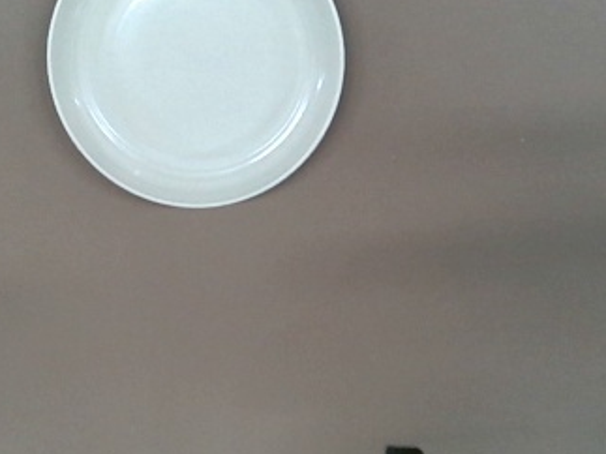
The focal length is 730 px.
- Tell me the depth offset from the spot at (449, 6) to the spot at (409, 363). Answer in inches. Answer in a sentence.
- From the viewpoint, the spot at (409, 363) is farther than the spot at (449, 6) by approximately 3.2 inches.
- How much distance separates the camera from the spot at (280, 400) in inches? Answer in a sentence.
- The spot at (280, 400) appears at a camera distance of 23.1 inches.
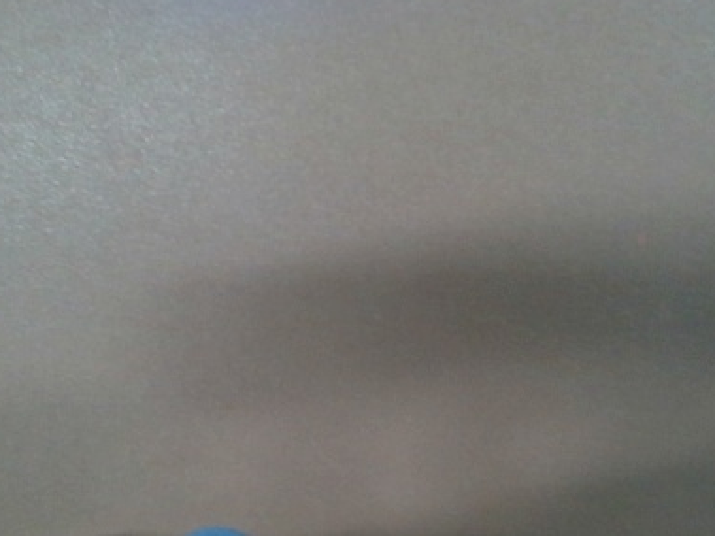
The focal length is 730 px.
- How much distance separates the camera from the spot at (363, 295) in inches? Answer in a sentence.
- The spot at (363, 295) appears at a camera distance of 6.1 inches.
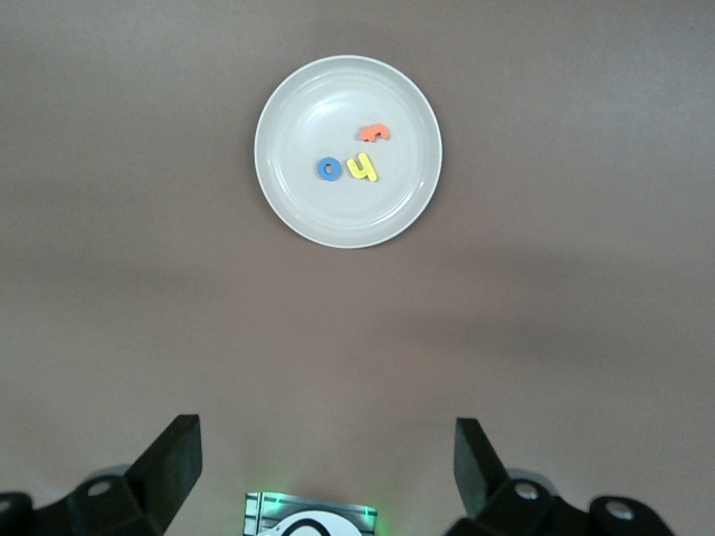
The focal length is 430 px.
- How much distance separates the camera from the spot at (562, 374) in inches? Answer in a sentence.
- The spot at (562, 374) appears at a camera distance of 21.8 inches.
